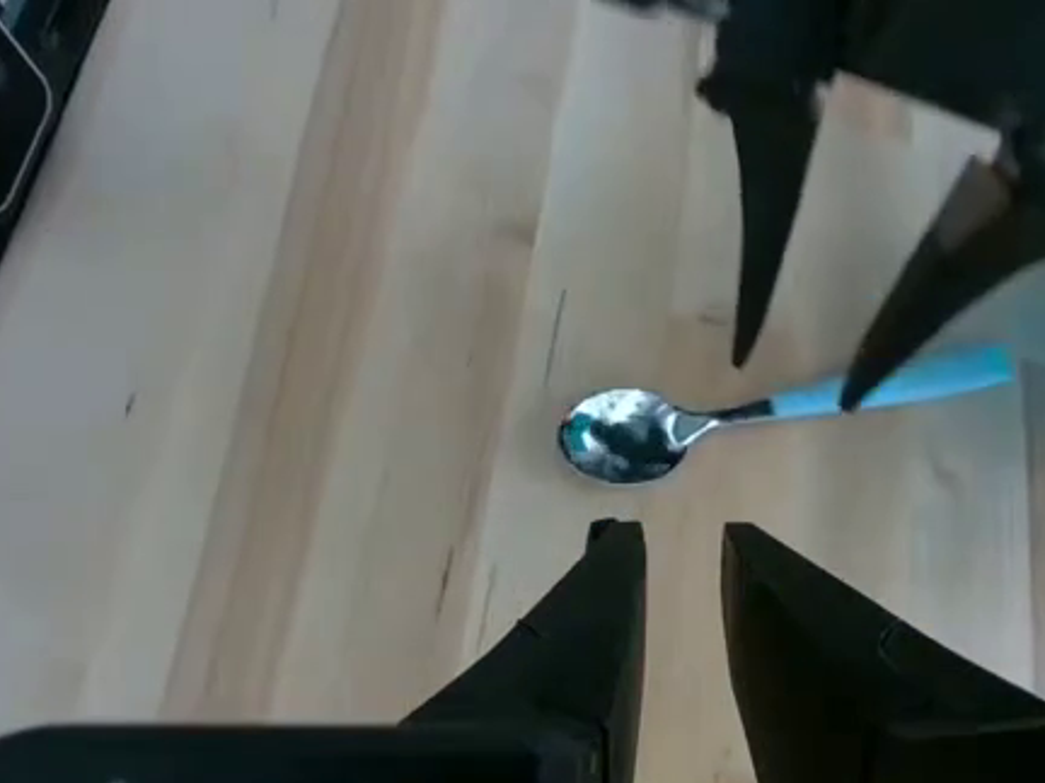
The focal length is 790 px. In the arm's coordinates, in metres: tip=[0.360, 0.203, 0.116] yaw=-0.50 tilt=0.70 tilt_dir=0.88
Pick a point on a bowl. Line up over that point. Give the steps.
Bowl: at (627, 436)
Where the gripper would land: (595, 632)
Gap right in the image ≈ 0.007 m
Gap up in the image ≈ 0.055 m
Image right, in the arm's axes = (cos(yaw), sin(yaw)) = (cos(-0.50), sin(-0.50)) = (0.878, -0.479)
Image up, in the arm's axes = (-sin(yaw), cos(yaw)) = (0.479, 0.878)
Move = gap right × image right + gap up × image up = 0.007 × (0.878, -0.479) + 0.055 × (0.479, 0.878) = (0.032, 0.045) m
Goal = tip + move = (0.360, 0.203) + (0.032, 0.045) = (0.392, 0.248) m
Length of the move = √(0.032² + 0.045²) = 0.055 m
Lined up before moving (within 0.02 m)? 0.055 ≥ 0.02, so no
